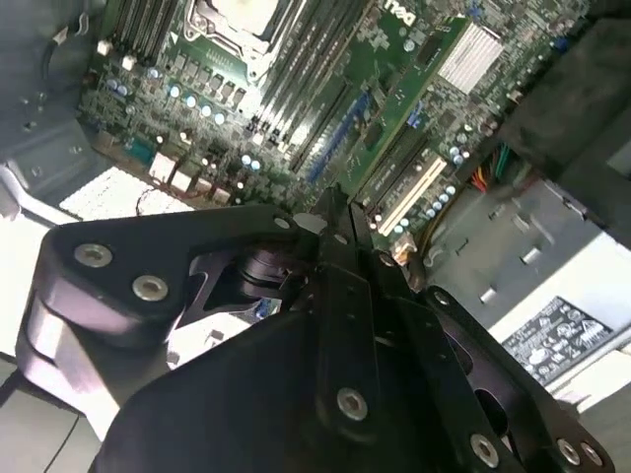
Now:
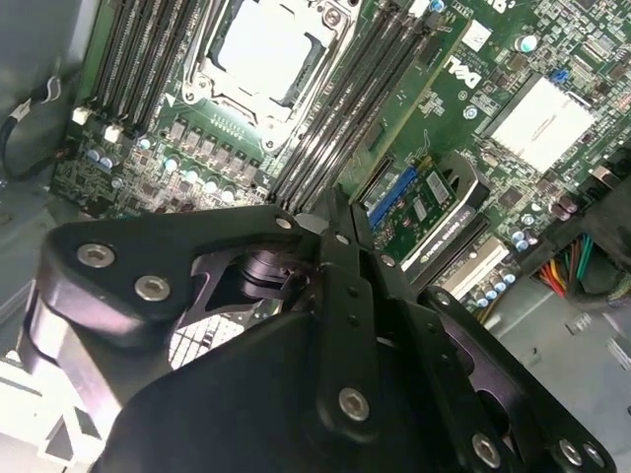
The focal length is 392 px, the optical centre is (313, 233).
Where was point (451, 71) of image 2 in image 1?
[392, 11]
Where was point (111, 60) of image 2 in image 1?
[128, 5]
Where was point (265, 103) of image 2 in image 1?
[249, 38]
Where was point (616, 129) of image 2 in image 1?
[524, 59]
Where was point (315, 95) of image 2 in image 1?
[288, 32]
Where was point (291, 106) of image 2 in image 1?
[269, 41]
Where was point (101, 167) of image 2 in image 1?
[117, 95]
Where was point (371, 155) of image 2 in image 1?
[333, 82]
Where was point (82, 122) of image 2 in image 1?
[104, 53]
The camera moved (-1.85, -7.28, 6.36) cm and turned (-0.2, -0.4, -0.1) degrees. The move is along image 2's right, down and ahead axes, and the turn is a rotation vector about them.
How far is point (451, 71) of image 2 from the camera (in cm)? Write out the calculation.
In image 1: (392, 11)
Lens distortion: small
Corrected for the turn = (392, 11) rotated by (0.2, 0.4, 0.1) degrees = (395, 9)
Disparity in y = 9 - 71 = -62 px
Pixels from centre = 9 - 233 = -224 px
Depth = (focal length * move down - pixels from centre * move ahead) / disparity = (392 * (-7.28) - (-224) * 6.36) / (-62) = (-2853.76 - (-1424.64)) / (-62) = -1429.12 / (-62) = 23.1 cm
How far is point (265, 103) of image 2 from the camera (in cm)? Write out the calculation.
In image 1: (249, 38)
Lens distortion: small
Corrected for the turn = (249, 38) rotated by (0.2, 0.4, 0.1) degrees = (252, 36)
Disparity in y = 36 - 103 = -67 px
Pixels from centre = 36 - 233 = -197 px
Depth = (focal length * move down - pixels from centre * move ahead) / disparity = (392 * (-7.28) - (-197) * 6.36) / (-67) = (-2853.76 - (-1252.92)) / (-67) = -1600.84 / (-67) = 23.9 cm
